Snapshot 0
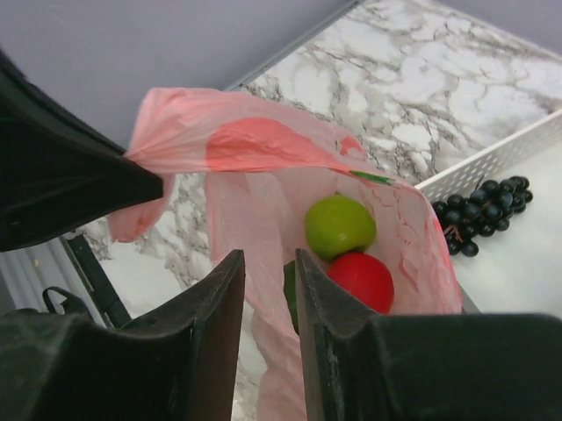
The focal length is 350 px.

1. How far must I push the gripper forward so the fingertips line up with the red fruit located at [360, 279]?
8.5 centimetres
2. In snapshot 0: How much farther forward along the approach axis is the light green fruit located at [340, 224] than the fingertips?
14.0 centimetres
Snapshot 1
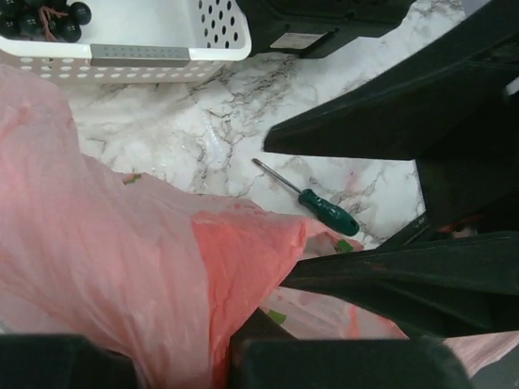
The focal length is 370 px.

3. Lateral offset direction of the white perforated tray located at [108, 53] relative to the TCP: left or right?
left
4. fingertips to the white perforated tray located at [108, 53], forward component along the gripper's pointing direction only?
19.3 centimetres
